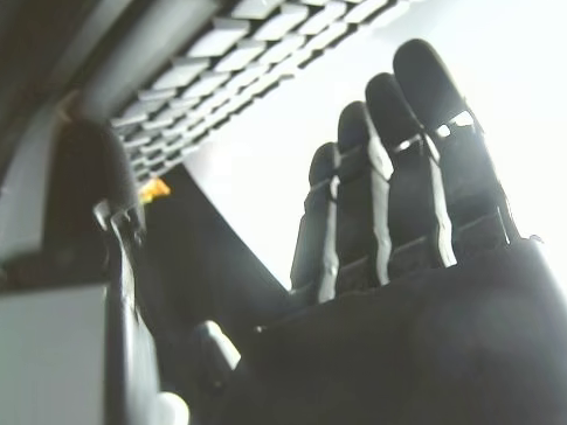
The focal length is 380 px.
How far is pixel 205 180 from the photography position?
52.9cm

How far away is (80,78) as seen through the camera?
0.109 metres

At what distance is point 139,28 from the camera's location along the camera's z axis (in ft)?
0.309

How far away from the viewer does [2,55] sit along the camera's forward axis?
4.06 inches

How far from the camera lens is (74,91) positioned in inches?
4.45

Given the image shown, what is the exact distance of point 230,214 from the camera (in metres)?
0.534

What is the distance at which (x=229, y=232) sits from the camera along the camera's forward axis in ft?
1.789
